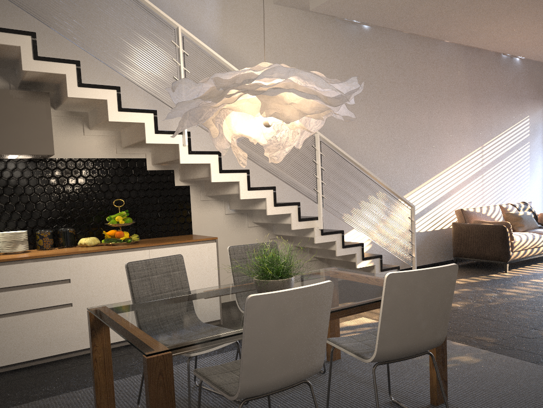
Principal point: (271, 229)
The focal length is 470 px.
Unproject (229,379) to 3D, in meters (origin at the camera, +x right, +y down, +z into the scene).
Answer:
(-0.19, 0.68, 2.16)

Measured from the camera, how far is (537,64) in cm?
897

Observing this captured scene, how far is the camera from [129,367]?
3.65 meters

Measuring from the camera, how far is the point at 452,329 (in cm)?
421

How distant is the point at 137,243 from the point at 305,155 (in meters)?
1.87

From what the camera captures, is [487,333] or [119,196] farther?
[119,196]

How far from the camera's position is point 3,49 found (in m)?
3.59

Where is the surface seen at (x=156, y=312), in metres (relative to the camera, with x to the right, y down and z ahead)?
(-0.60, 0.42, 2.43)

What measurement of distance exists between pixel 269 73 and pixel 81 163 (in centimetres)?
295

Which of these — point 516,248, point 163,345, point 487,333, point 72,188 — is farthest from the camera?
point 516,248

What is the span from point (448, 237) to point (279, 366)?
6.41 meters

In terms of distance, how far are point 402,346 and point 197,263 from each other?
8.73 ft

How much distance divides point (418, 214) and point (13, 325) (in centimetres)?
565

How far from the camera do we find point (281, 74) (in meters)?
2.15

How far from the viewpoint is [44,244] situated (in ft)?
13.7

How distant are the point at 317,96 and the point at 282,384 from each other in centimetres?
130

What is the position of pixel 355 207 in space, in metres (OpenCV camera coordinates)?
(0.93, -0.24, 5.20)

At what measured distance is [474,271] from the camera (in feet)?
22.8

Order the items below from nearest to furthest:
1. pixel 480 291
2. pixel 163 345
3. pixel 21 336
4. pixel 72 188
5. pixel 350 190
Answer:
pixel 163 345 → pixel 21 336 → pixel 72 188 → pixel 350 190 → pixel 480 291

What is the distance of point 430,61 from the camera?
23.8ft

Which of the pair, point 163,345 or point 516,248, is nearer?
point 163,345

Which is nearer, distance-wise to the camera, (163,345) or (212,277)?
(163,345)

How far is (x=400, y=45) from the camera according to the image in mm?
6860
